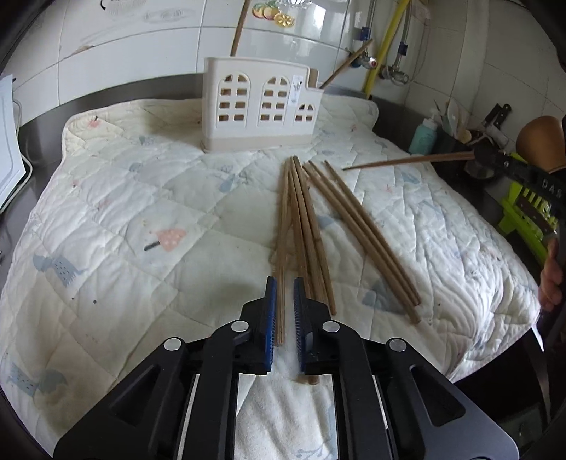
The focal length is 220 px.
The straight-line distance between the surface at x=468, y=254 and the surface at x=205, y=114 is 16.2 inches.
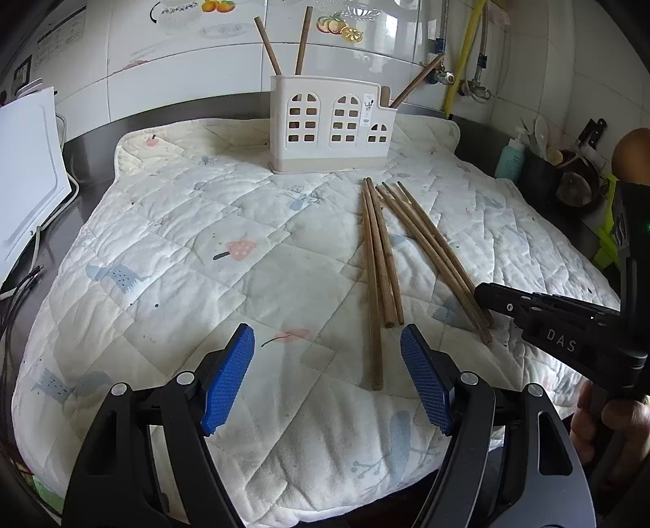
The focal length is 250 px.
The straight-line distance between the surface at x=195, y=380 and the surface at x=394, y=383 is 4.2 inches.
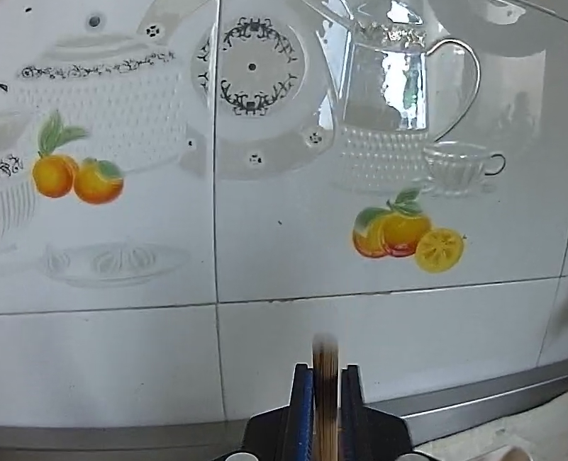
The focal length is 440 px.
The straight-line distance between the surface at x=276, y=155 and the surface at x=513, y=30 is 8.8 inches.
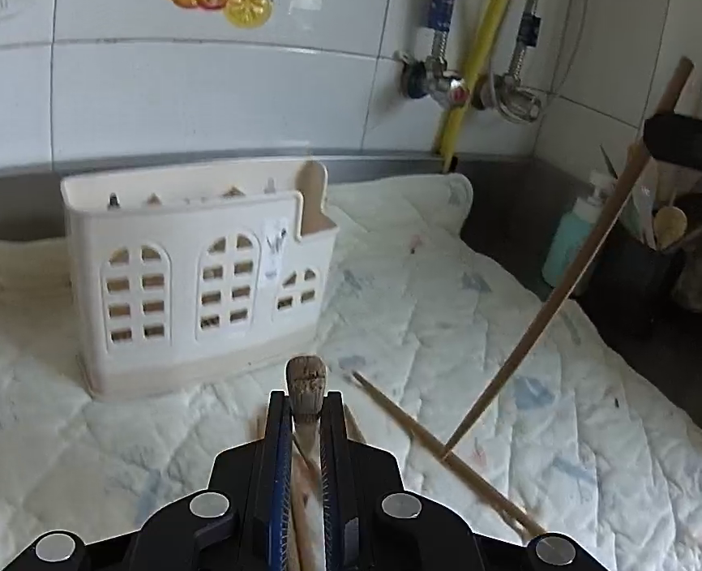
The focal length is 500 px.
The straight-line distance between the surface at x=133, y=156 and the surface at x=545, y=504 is 17.6 inches.
